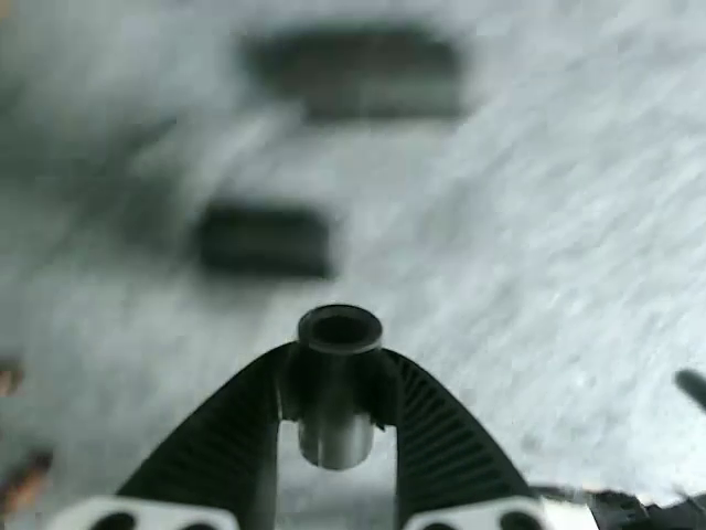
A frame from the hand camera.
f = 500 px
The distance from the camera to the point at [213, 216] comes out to 12.4cm.
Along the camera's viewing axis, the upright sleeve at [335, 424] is 11.3cm out.
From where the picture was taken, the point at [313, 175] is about 11.7cm away.
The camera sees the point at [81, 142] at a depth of 10.9cm.
